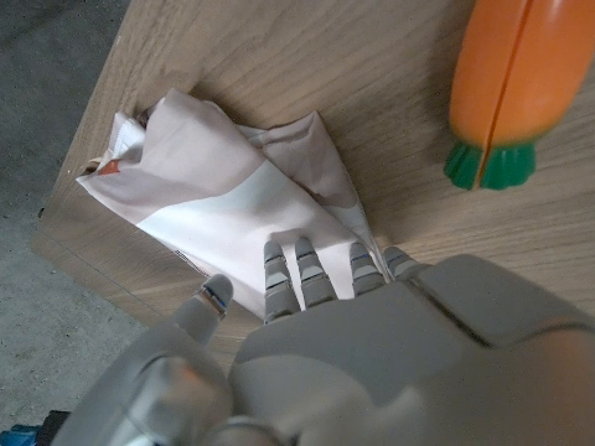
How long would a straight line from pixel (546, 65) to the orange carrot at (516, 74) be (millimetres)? About 7 mm.
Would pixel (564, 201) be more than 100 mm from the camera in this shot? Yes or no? yes
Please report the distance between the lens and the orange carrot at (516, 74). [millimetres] 97 mm.
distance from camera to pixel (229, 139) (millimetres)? Around 154 mm.
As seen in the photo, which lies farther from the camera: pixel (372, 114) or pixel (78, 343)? Pixel (78, 343) is more distant.
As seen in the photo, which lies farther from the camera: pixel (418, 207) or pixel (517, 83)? Pixel (418, 207) is further away.
